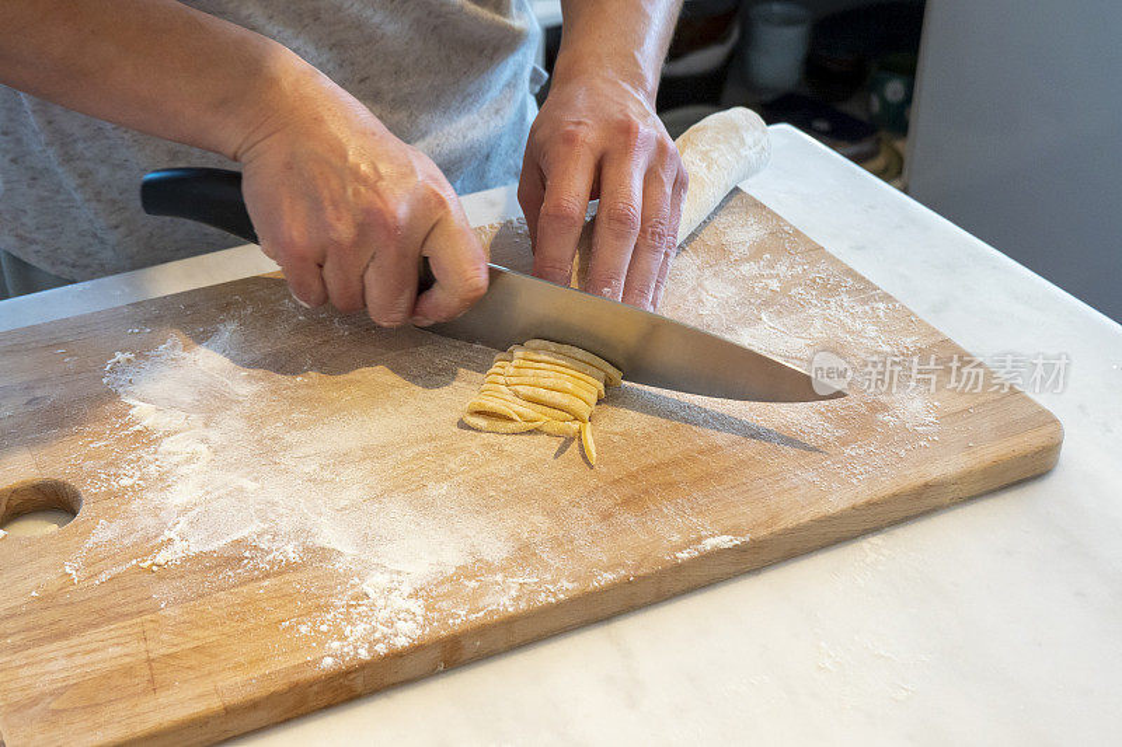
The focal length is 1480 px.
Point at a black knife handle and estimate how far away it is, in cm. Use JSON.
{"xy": [216, 205], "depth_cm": 64.3}
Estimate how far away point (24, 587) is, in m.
0.542
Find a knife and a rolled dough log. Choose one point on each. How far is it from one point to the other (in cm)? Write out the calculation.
Knife: pixel (539, 309), depth ≈ 63.0 cm
Rolled dough log: pixel (707, 170), depth ≈ 72.3 cm
Offset across the image ≈ 10.8 cm
Depth offset = 72.3 − 63.0 = 9.3 cm
Straight-line distance = √(offset across the image² + depth offset²) = √(10.8² + 9.3²) = 14.3 cm
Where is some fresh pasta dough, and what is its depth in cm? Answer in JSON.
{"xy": [543, 391], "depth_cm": 60.7}
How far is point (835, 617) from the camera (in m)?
0.550
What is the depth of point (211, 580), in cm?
54.4
